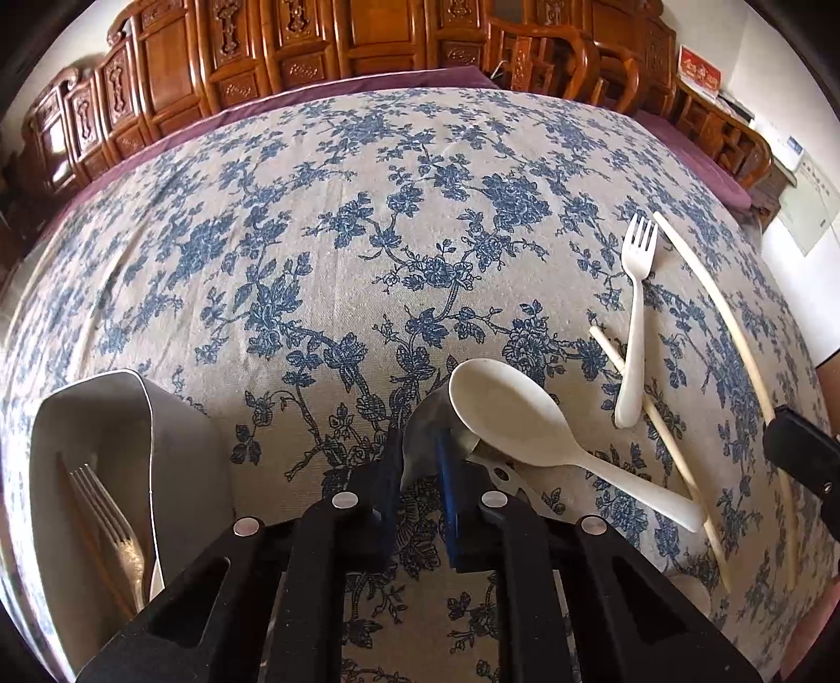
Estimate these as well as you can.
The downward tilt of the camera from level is 61°.
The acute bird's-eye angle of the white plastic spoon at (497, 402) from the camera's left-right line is 29°.
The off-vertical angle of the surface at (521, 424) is 79°.
